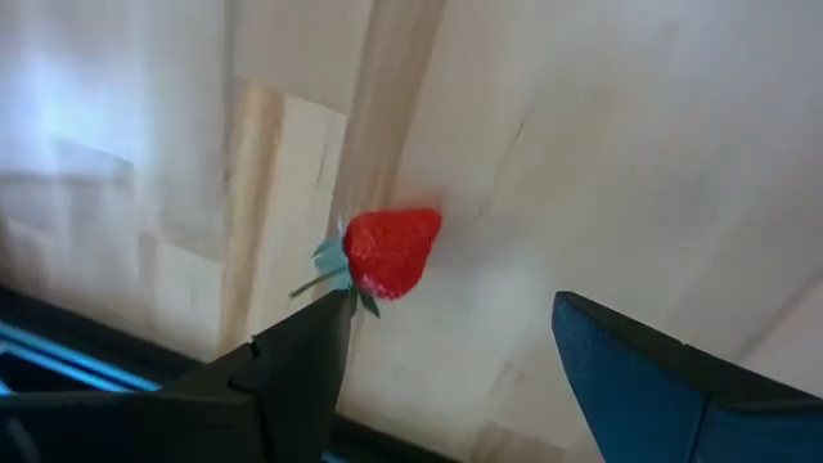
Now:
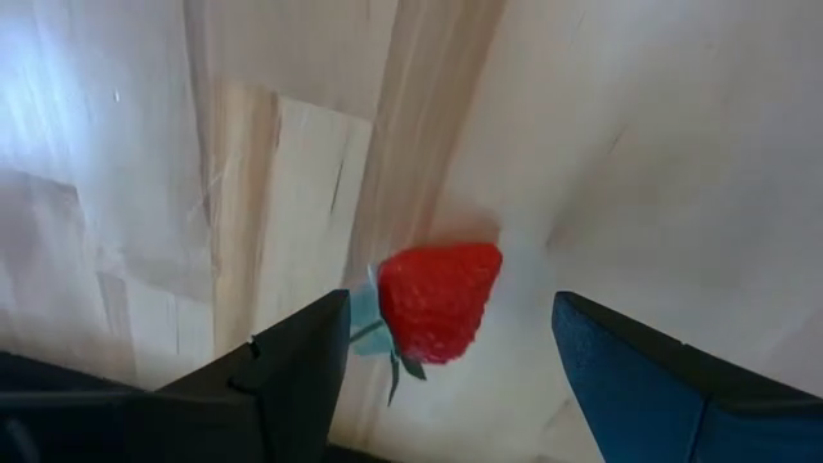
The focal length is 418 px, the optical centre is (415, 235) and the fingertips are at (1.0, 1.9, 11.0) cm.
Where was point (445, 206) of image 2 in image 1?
[401, 180]
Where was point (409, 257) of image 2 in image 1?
[370, 218]
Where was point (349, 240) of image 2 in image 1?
[330, 206]
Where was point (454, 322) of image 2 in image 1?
[401, 263]
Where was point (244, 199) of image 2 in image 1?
[255, 173]
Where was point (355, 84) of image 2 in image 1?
[336, 83]
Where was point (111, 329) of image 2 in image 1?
[139, 284]
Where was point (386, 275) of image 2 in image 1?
[351, 231]
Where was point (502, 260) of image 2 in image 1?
[441, 222]
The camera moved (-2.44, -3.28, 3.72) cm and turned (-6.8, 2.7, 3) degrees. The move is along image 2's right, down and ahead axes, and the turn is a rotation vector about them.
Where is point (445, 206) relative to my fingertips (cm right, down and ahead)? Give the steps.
In image 1: (401, 180)
Lens distortion: small
With the camera's turn undone = (401, 180) rotated by (6.8, -2.7, -3) degrees = (376, 130)
Parallax in y = 130 − 206 = -76 px
Pixels from centre = 130 − 235 = -105 px
Depth = (focal length × move down − pixels from centre × move ahead) / parallax = (418 × (-3.28) − (-105) × 3.72) / (-76) = (-1371.04 − (-390.6)) / (-76) = -980.44 / (-76) = 12.9 cm
Right of the camera = (x − centre x) × depth / focal length = (445 − 415) × 12.9 / 418 = 0.9 cm
Down from the camera = (y − centre y) × depth / focal length = (206 − 235) × 12.9 / 418 = -0.9 cm
From the fingertips = (right, down, depth) − fingertips = (0.9, -0.9, 12.9) − (1.0, 1.9, 11.0) = (-0.1, -2.8, 1.9) cm
Between the fingers? no
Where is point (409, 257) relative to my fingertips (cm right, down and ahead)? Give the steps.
In image 1: (370, 218)
Lens distortion: small
With the camera's turn undone = (370, 218) rotated by (6.8, -2.7, -3) degrees = (347, 171)
Parallax in y = 171 − 257 = -86 px
Pixels from centre = 171 − 235 = -64 px
Depth = (focal length × move down − pixels from centre × move ahead) / parallax = (418 × (-3.28) − (-64) × 3.72) / (-86) = (-1371.04 − (-238.08)) / (-86) = -1132.96 / (-86) = 13.2 cm
Right of the camera = (x − centre x) × depth / focal length = (409 − 415) × 13.2 / 418 = -0.2 cm
Down from the camera = (y − centre y) × depth / focal length = (257 − 235) × 13.2 / 418 = 0.7 cm
From the fingertips = (right, down, depth) − fingertips = (-0.2, 0.7, 13.2) − (1.0, 1.9, 11.0) = (-1.2, -1.2, 2.2) cm
Between the fingers? no
